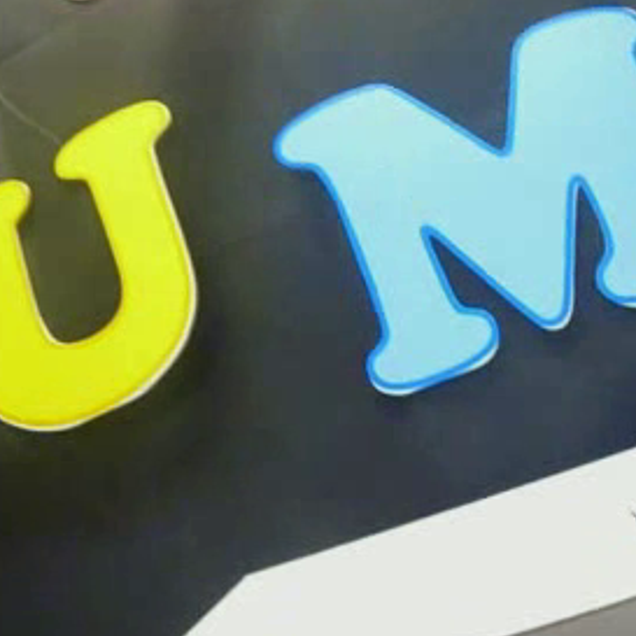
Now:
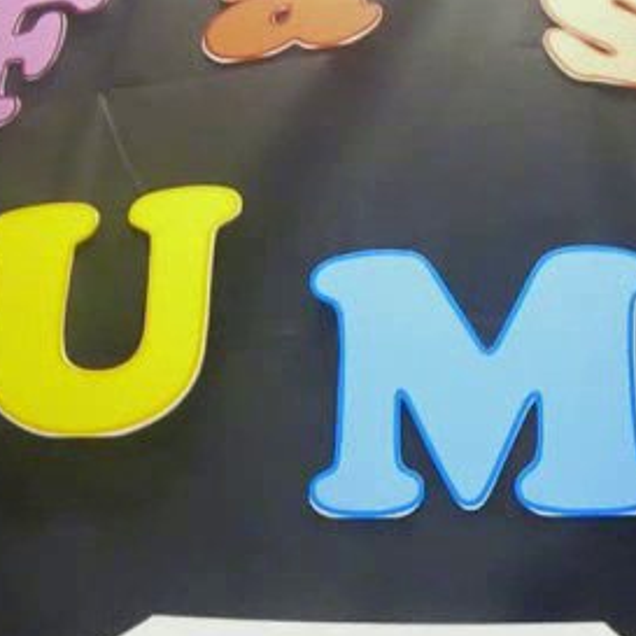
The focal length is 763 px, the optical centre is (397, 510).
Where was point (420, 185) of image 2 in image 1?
[349, 22]
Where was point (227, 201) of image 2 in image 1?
[152, 114]
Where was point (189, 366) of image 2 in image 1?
[184, 291]
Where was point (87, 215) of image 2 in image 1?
[15, 191]
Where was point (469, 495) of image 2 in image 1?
[550, 312]
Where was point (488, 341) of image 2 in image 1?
[497, 142]
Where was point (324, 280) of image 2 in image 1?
[291, 147]
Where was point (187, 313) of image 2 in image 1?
[158, 239]
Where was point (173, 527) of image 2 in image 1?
[247, 468]
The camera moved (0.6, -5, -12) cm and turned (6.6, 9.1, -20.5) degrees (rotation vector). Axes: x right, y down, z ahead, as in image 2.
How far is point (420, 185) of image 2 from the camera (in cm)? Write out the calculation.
Same point in image 1: (349, 22)
Lens distortion: too large to triangulate
Estimated depth ≈ 72.1 cm
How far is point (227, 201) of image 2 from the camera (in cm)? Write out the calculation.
Same point in image 1: (152, 114)
Lens distortion: too large to triangulate
Estimated depth ≈ 73.3 cm
